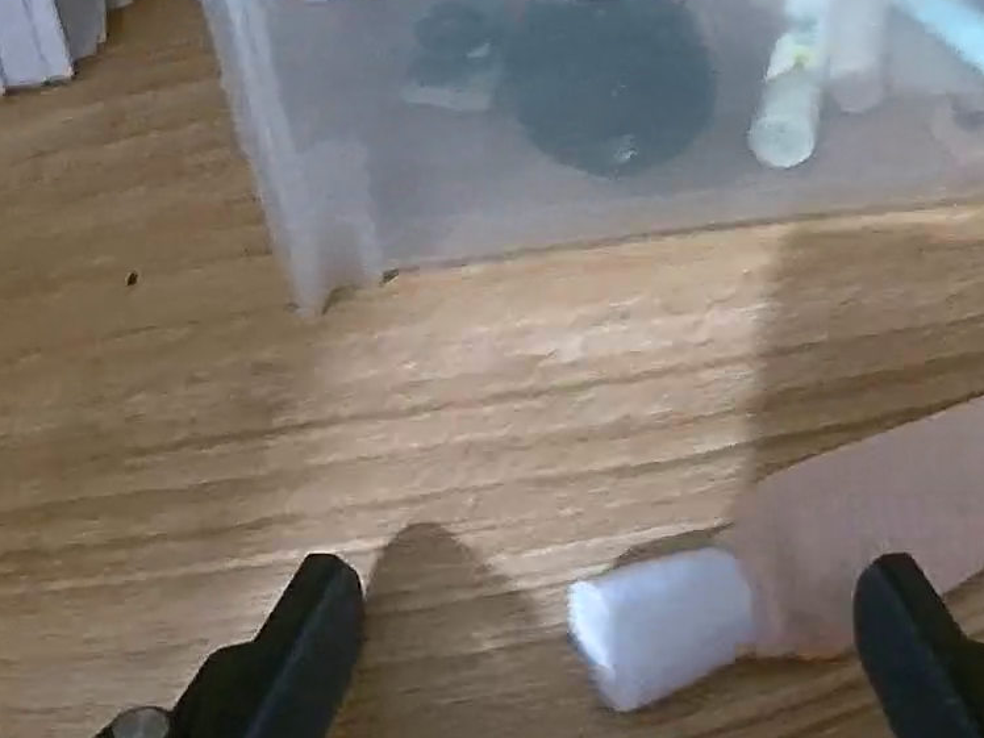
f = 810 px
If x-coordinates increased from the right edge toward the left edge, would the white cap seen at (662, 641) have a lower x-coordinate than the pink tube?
no

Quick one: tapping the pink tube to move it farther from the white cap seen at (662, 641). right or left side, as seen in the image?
left

